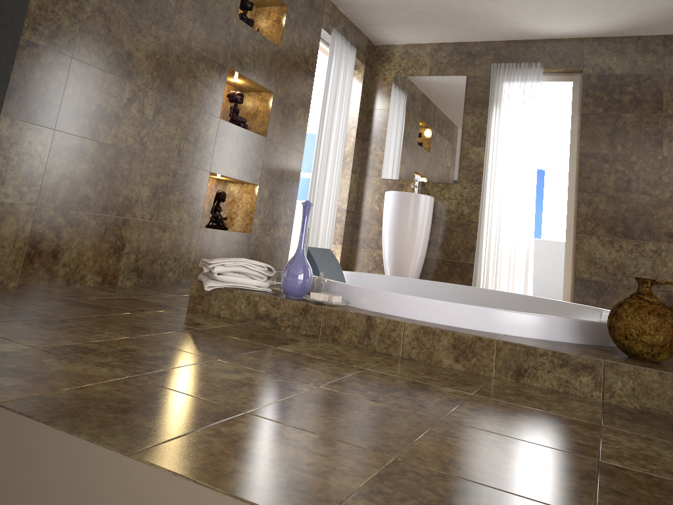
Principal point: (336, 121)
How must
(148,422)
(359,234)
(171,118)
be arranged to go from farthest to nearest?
(359,234), (171,118), (148,422)

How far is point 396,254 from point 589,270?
1603mm

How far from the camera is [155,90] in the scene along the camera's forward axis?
127 inches

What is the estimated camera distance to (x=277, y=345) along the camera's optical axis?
197cm

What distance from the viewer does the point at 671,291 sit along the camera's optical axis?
445cm

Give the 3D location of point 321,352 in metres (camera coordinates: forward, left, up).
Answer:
(1.96, 0.05, -0.79)

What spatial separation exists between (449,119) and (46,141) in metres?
3.82

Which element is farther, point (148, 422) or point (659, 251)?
point (659, 251)

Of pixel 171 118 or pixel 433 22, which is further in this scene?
pixel 433 22

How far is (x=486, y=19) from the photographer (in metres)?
5.10

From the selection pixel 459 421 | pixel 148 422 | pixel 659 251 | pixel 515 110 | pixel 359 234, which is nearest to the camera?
pixel 148 422

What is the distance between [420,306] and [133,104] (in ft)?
6.10

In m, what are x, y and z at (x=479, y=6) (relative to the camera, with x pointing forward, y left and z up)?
(4.88, -1.23, 0.99)

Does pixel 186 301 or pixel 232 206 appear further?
pixel 232 206

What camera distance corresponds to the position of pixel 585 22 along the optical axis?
4902 mm

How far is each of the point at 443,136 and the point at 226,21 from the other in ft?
8.60

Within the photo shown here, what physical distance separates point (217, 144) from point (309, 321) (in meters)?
1.76

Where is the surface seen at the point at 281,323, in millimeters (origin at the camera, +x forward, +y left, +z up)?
(2304, 223, -817)

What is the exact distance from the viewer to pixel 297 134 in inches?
184

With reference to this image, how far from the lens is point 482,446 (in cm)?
118

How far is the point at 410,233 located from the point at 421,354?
3.02m

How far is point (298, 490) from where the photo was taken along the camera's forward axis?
860mm

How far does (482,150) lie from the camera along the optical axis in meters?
5.36
